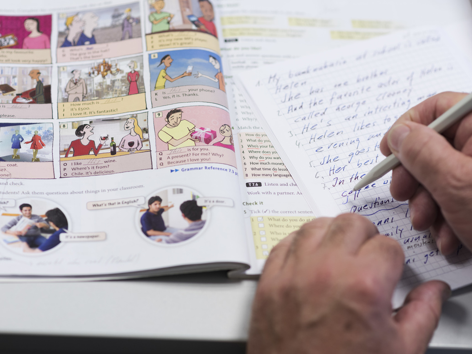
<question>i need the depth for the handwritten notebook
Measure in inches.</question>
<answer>14.5in</answer>
